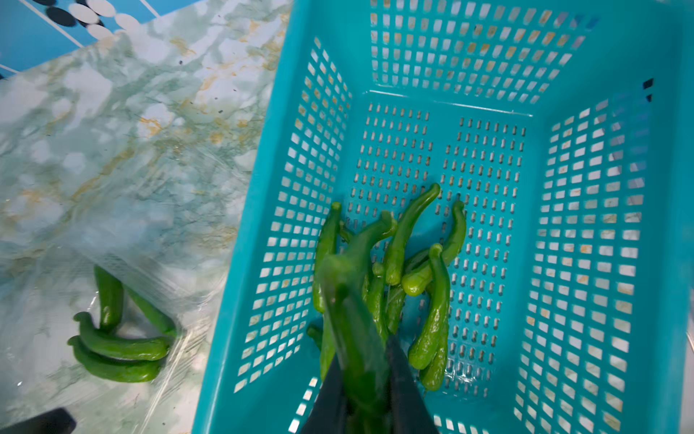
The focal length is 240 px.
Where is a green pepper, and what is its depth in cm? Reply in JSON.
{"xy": [394, 259], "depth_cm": 21.2}
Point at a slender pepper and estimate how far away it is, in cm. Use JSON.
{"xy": [423, 350], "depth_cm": 19.9}
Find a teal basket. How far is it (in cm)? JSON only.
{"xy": [526, 103], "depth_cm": 23.9}
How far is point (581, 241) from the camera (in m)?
0.185
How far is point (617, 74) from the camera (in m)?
0.178
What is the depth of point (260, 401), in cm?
18.9
